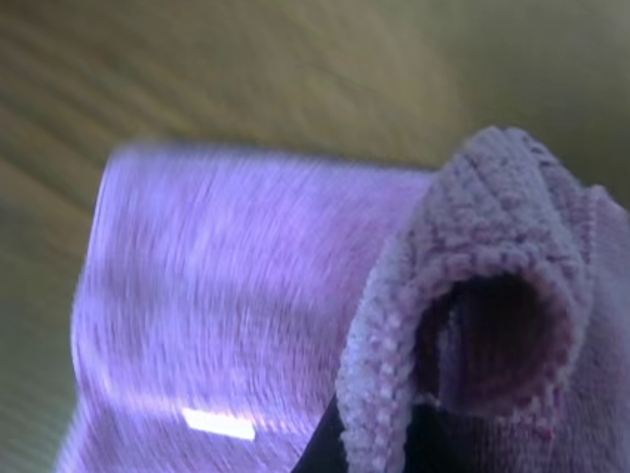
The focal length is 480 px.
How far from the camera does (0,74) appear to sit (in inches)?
7.71

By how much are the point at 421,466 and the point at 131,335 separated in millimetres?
132

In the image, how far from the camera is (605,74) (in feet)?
0.653

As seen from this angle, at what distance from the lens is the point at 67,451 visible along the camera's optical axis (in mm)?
165

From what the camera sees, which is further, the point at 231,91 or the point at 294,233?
the point at 231,91

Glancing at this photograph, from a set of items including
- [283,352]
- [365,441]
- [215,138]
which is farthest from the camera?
[215,138]

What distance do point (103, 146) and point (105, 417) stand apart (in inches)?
3.80

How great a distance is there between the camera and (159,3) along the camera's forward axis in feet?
0.669

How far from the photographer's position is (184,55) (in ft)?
0.652

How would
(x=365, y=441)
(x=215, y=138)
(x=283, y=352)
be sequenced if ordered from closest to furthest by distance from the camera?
1. (x=365, y=441)
2. (x=283, y=352)
3. (x=215, y=138)

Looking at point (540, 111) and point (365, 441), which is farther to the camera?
point (540, 111)

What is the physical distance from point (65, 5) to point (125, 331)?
0.134 m

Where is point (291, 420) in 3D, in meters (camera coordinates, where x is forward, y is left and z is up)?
(0.159, 0.007, -0.060)

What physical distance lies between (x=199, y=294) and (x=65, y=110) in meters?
0.090

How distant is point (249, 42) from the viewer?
0.657ft

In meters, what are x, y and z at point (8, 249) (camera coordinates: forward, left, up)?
(0.181, 0.106, -0.005)

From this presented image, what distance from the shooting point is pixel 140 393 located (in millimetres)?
165

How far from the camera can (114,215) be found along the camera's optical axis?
17.7 cm

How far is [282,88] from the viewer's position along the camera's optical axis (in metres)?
0.196

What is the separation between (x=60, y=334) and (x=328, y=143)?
11.6cm

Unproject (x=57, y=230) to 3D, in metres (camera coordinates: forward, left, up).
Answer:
(0.182, 0.091, 0.002)
